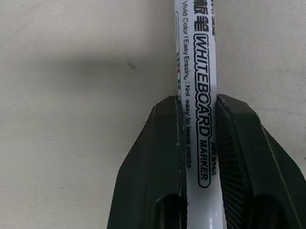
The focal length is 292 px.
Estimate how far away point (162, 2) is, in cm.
10.9
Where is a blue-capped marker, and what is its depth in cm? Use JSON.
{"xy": [193, 12], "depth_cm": 9.1}
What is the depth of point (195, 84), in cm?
9.1
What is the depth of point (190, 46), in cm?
9.1
